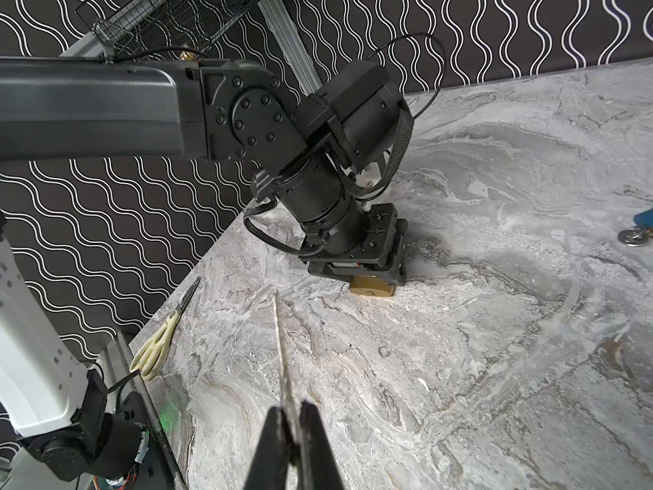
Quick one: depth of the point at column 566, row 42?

19.7 inches.

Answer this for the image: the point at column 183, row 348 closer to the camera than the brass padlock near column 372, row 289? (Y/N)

N.

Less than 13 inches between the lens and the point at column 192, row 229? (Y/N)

N.

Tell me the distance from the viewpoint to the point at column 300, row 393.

14.4 inches.

